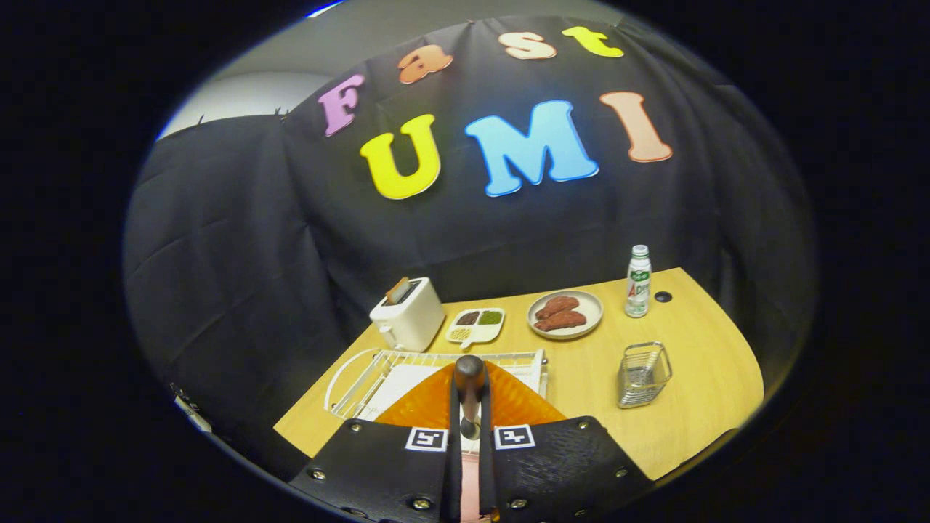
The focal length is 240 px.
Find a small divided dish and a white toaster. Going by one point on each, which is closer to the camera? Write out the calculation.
Small divided dish: pixel (476, 326), depth ≈ 66.5 cm
White toaster: pixel (408, 316), depth ≈ 59.3 cm
Depths: 59.3 < 66.5
Closer to the camera: white toaster
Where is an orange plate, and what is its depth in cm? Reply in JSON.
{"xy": [428, 404], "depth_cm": 9.0}
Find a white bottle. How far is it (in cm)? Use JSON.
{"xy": [637, 281], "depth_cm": 45.4}
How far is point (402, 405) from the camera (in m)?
0.087
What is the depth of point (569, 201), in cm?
66.5
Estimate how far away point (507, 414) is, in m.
0.083
